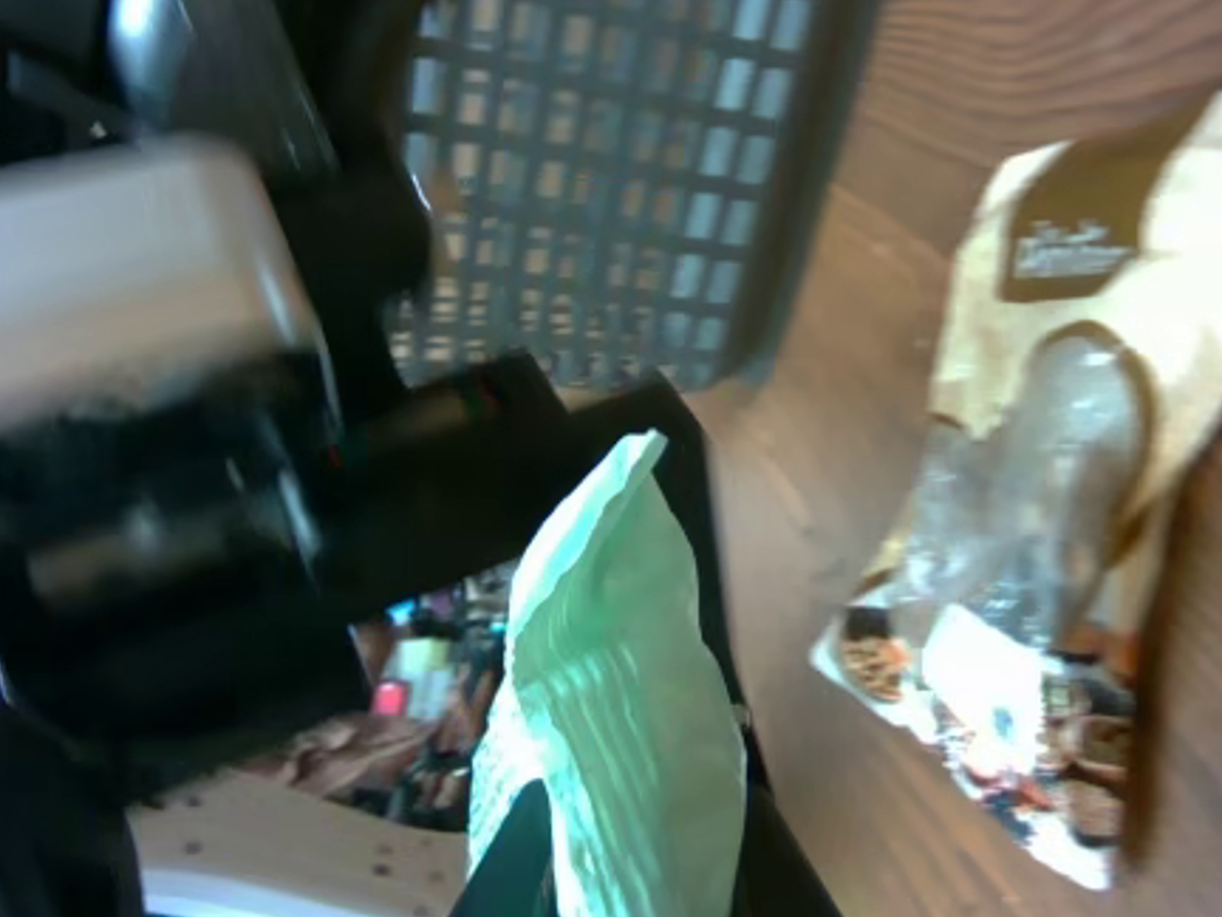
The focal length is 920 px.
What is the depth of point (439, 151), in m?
0.485
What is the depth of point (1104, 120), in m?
0.317
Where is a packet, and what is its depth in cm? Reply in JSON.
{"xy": [1127, 256], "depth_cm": 26.5}
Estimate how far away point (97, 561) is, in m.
0.145
